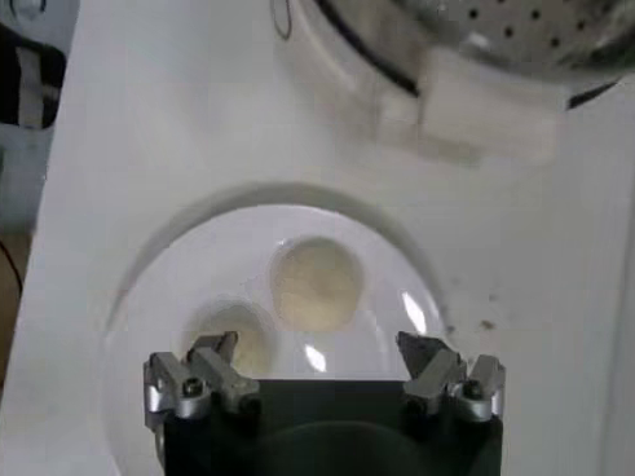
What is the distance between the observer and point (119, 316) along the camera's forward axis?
0.35 metres

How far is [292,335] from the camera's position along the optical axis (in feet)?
1.25

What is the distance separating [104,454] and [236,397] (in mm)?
292

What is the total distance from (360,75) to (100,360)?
31.6cm

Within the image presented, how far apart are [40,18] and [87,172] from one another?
2.127 feet

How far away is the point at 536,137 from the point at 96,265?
0.35m

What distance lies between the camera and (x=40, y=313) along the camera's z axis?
0.35m

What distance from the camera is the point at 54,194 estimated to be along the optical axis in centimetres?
35.3

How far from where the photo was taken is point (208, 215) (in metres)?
0.37

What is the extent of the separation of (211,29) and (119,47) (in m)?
0.08

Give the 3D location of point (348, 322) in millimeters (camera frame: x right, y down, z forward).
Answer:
(28, 77, 389)

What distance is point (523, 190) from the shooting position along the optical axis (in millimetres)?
428

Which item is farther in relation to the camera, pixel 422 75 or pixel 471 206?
pixel 471 206

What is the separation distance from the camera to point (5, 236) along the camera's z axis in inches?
30.34

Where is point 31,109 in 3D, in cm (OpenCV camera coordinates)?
(-52.9, -23.8, 75.5)

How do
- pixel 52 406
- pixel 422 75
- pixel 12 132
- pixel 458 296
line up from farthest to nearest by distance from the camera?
pixel 12 132 > pixel 458 296 > pixel 52 406 > pixel 422 75

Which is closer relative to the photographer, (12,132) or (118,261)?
(118,261)

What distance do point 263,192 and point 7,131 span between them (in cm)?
68.2

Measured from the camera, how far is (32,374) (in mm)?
344

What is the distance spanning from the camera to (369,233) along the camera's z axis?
1.256 ft

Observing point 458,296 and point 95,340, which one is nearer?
point 95,340

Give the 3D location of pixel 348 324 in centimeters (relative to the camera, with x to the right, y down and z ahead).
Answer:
(2.8, 7.8, 38.9)

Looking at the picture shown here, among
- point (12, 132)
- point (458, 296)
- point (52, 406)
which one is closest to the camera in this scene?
point (52, 406)
